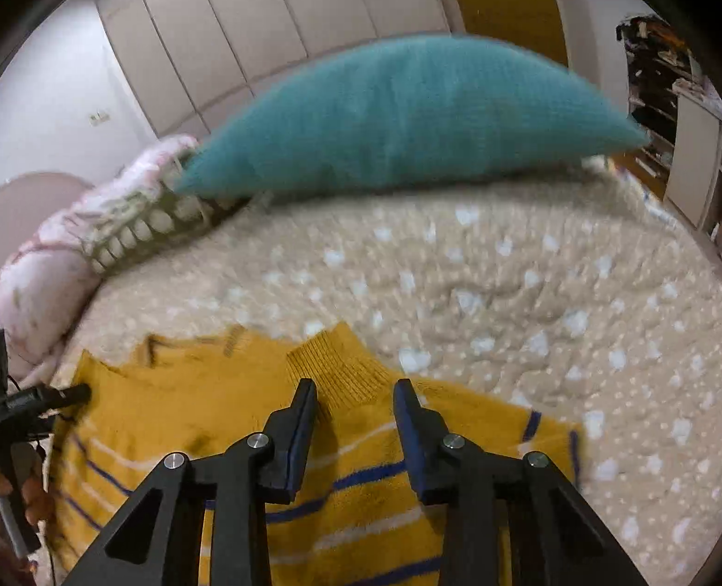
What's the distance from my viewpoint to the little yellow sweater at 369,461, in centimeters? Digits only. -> 9.7
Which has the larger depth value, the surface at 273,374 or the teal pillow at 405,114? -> teal pillow at 405,114
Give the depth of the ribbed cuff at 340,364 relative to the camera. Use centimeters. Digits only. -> 13.5
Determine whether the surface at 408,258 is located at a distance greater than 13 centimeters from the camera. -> Yes
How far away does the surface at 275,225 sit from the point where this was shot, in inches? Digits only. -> 10.5
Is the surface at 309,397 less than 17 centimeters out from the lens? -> Yes
